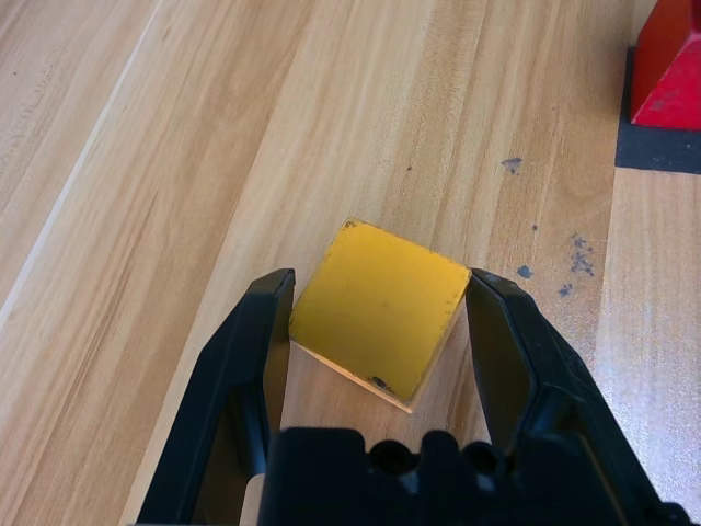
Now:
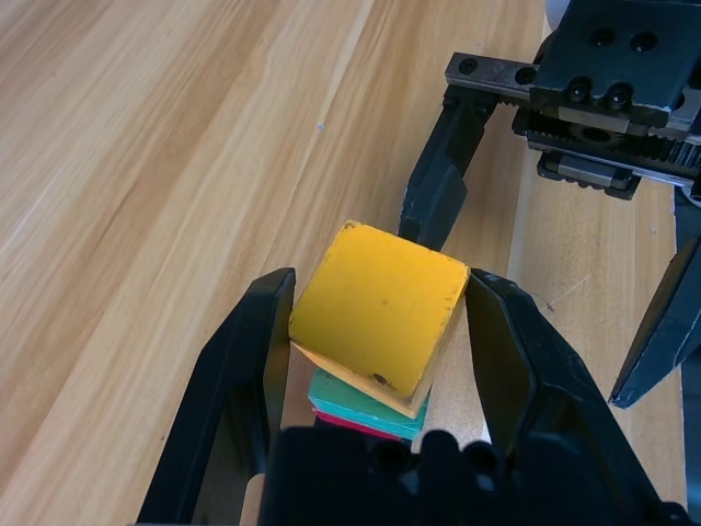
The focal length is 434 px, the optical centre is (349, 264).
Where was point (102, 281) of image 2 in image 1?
[284, 21]
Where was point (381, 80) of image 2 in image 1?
out of view
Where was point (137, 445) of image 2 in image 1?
[377, 180]
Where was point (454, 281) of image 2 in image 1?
moved
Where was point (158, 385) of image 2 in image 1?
[386, 115]
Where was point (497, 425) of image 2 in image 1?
on the gripper
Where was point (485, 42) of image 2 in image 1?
out of view
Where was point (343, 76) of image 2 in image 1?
out of view
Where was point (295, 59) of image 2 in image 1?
out of view
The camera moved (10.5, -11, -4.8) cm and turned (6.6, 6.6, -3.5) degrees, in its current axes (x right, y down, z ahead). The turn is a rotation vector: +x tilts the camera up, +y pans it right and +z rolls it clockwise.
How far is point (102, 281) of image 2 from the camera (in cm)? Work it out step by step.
Match in image 1: (284, 21)
Lens distortion: small
With the camera's turn undone = (284, 21) rotated by (-6.6, -6.6, 3.5) degrees = (250, 74)
Disparity in y = 74 - 281 = -207 px
Pixels from centre = 74 - 264 = -190 px
Depth = (focal length * move down - pixels from centre * move ahead) / disparity = (434 * (-11) - (-190) * (-4.8)) / (-207) = (-4774 - 912) / (-207) = -5686 / (-207) = 27.5 cm
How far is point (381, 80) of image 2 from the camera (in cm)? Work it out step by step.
Match in image 1: out of view, so can't triangulate
Depth: about 33.4 cm
